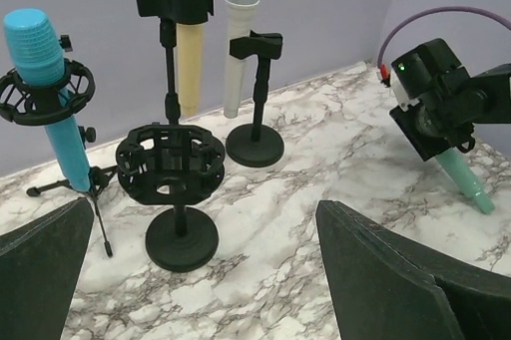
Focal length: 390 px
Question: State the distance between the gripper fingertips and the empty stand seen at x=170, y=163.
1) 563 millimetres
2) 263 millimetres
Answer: 2

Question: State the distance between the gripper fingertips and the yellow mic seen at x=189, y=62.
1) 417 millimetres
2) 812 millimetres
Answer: 1

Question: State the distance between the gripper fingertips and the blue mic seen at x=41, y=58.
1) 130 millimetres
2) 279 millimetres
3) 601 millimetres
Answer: 2

